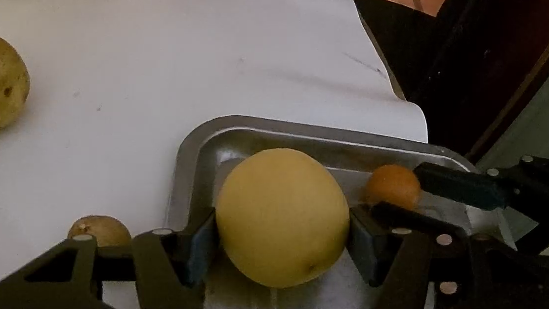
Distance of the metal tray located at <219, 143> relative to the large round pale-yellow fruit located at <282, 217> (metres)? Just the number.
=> 0.087
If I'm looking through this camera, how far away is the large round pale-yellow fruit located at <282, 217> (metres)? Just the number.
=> 0.124
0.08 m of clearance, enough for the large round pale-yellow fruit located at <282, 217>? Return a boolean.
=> True
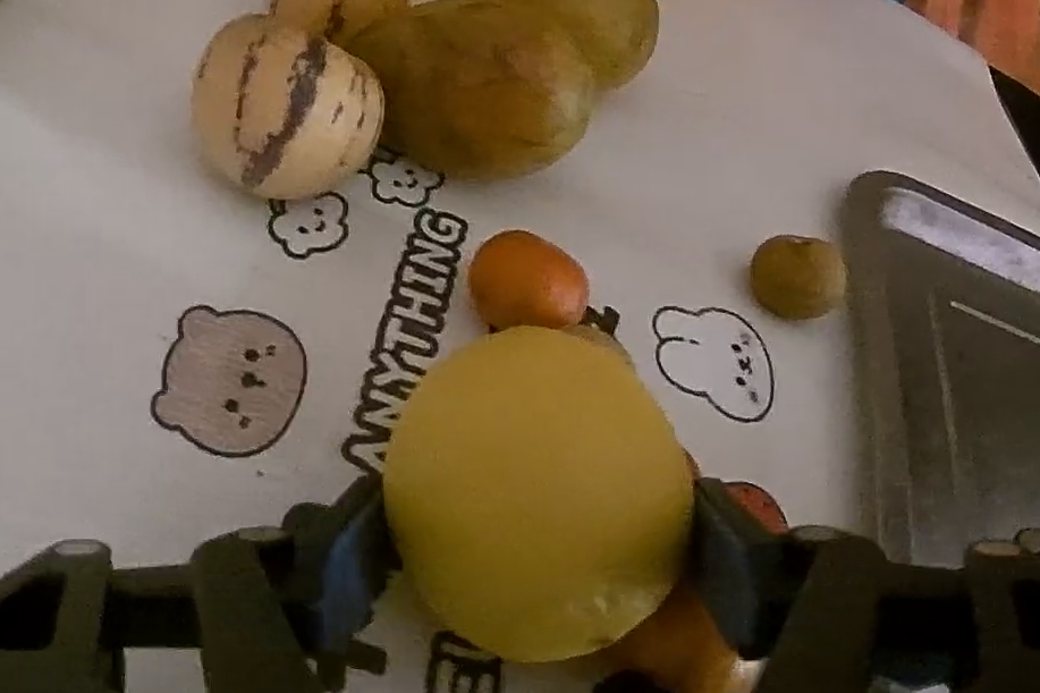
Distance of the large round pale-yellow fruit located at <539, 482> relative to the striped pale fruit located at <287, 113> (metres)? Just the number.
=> 0.105
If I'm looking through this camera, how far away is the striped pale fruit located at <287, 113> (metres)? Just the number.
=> 0.182
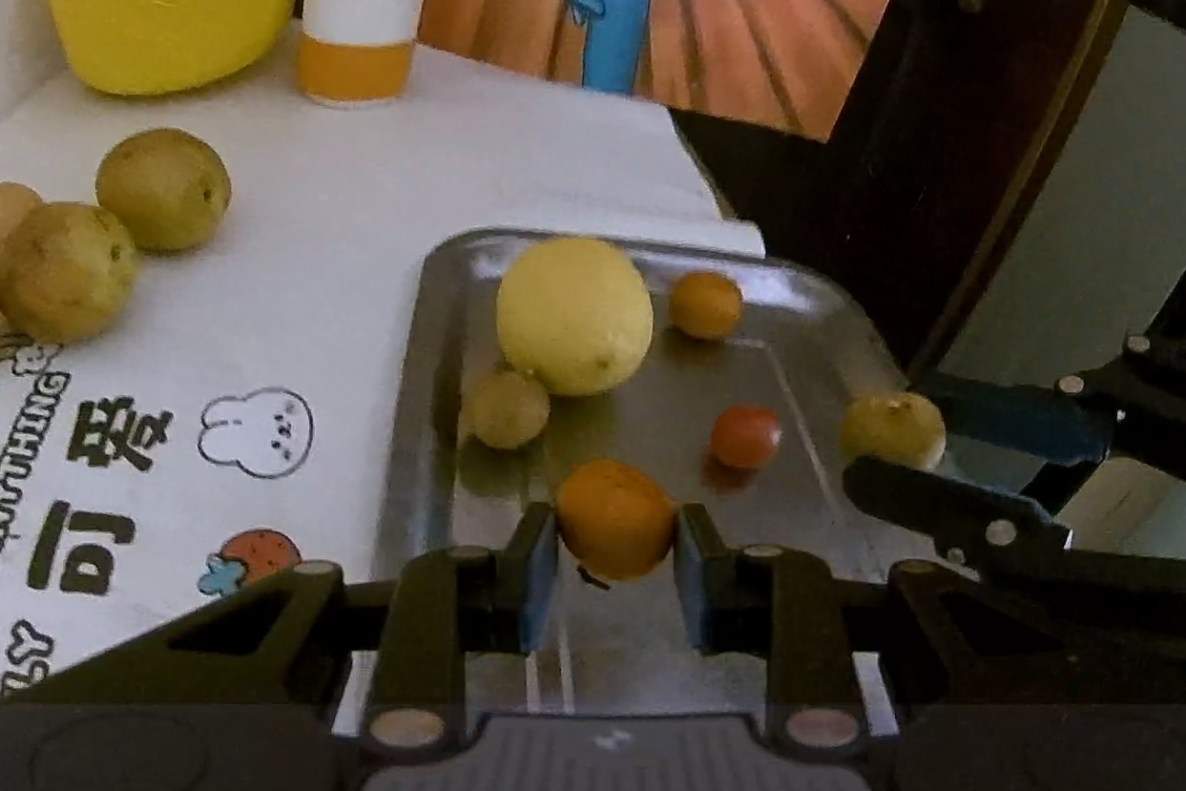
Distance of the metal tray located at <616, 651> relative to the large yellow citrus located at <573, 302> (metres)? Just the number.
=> 0.112
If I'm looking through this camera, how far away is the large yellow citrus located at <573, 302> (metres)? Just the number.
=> 0.234
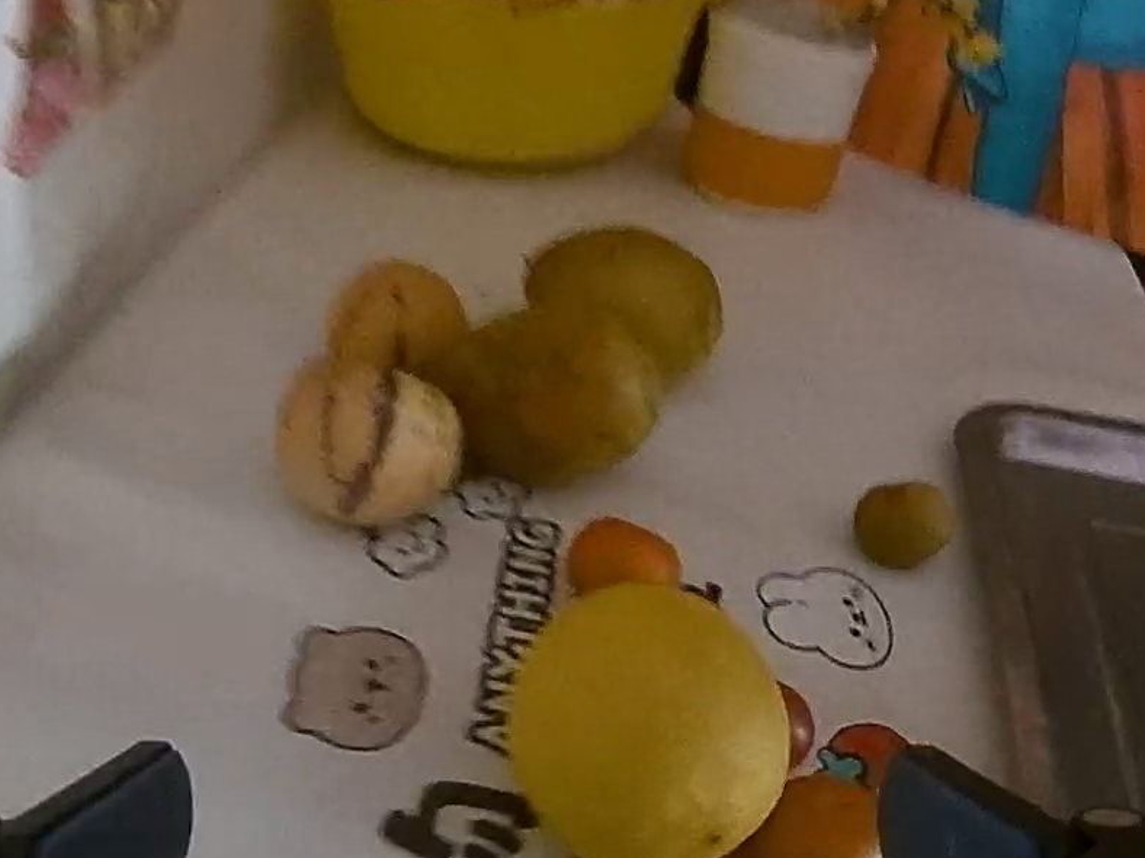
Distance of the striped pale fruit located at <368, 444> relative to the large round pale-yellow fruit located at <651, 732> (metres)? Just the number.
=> 0.110
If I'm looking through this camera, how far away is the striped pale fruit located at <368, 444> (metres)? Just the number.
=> 0.265
